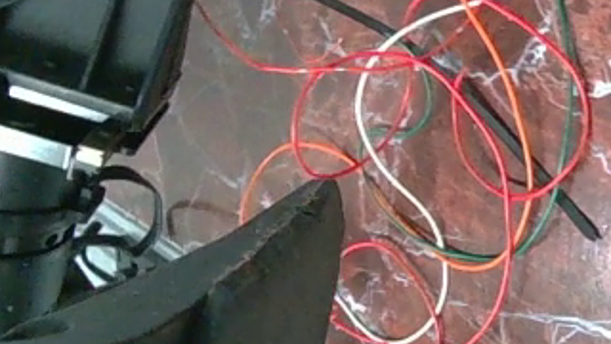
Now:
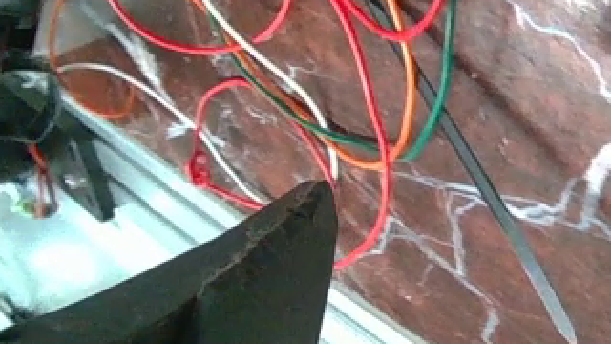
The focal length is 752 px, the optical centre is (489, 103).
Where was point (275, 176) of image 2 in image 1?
[405, 331]
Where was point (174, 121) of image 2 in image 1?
hidden
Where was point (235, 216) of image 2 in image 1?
out of view
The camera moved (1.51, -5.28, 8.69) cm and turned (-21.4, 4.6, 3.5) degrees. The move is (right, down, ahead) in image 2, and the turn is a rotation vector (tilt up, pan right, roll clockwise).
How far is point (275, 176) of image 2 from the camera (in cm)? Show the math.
Match in image 1: (405, 331)
Lens distortion: small
Corrected for the turn = (405, 331) rotated by (21.4, -4.6, -3.5) degrees = (353, 51)
Parallax in y = 51 − 176 = -125 px
Pixels from centre = 51 − 103 = -52 px
Depth = (focal length × move down − pixels from centre × move ahead) ÷ parallax = (752 × (-5.28) − (-52) × 8.69) ÷ (-125) = (-3970.56 − (-451.88)) ÷ (-125) = -3518.68 ÷ (-125) = 28.1 cm
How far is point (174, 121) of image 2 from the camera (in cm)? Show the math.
Match in image 1: hidden, so can't triangulate
Estimated depth ≈ 33.0 cm
